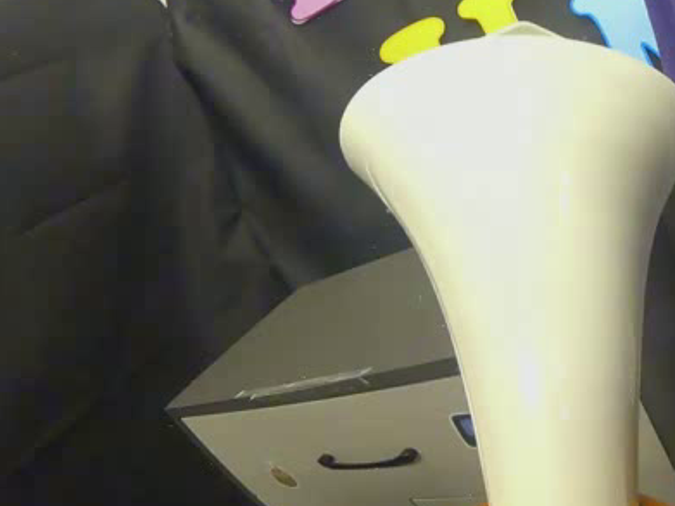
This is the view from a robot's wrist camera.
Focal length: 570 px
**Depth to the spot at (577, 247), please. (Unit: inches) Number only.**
4.3

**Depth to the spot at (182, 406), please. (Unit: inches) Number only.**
21.1

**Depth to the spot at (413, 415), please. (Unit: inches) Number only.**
13.1

